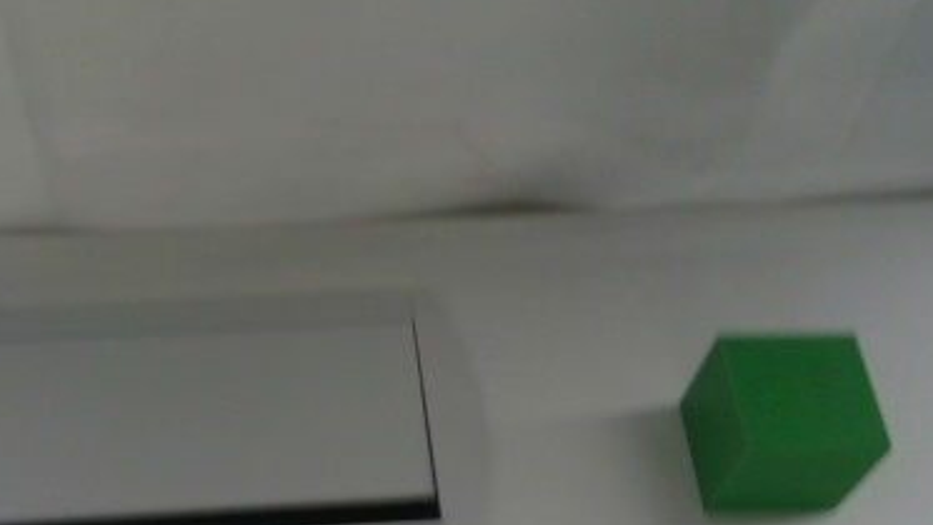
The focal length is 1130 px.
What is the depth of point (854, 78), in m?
0.427
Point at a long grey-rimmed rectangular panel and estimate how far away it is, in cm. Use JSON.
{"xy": [21, 448], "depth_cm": 44.5}
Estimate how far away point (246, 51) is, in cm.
39.8
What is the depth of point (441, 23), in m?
0.390
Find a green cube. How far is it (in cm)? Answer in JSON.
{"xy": [786, 423], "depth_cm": 39.6}
